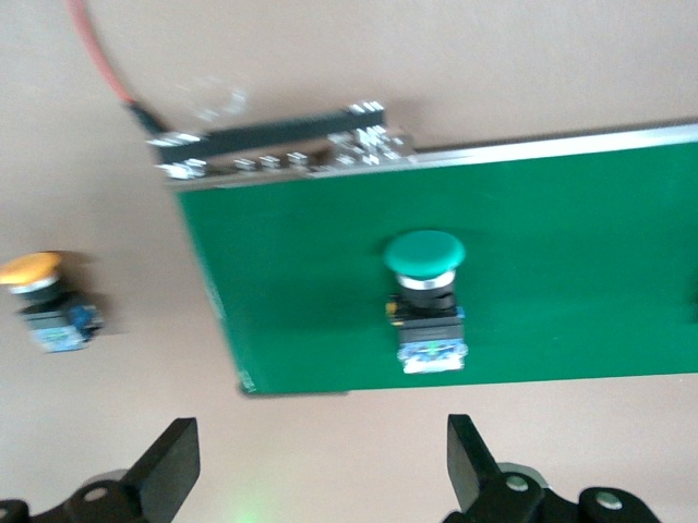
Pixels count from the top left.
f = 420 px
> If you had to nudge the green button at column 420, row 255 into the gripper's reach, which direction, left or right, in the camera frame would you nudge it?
left
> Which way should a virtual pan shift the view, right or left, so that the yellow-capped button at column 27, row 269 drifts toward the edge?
right
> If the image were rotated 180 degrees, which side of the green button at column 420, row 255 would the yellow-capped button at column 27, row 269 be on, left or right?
right
